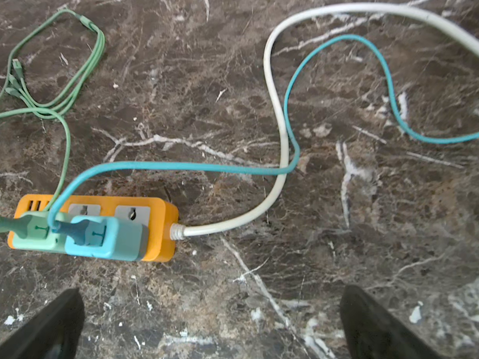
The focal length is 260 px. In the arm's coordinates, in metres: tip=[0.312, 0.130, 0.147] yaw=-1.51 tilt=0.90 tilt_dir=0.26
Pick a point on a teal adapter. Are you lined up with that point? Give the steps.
Teal adapter: at (108, 237)
Spot straight below the gripper: (250, 283)
Error right in the image ≈ -0.083 m
Error up in the image ≈ 0.028 m
Image right, in the arm's axes = (cos(yaw), sin(yaw)) = (cos(-1.51), sin(-1.51)) = (0.061, -0.998)
Image up, in the arm's axes = (-sin(yaw), cos(yaw)) = (0.998, 0.061)
Move = error right × image right + error up × image up = -0.083 × (0.061, -0.998) + 0.028 × (0.998, 0.061) = (0.023, 0.085) m
Target = tip + move = (0.312, 0.130) + (0.023, 0.085) = (0.335, 0.215) m
Length of the move = √(0.023² + 0.085²) = 0.088 m
Lined up (within 0.02 m)? 0.088 ≥ 0.02, so no
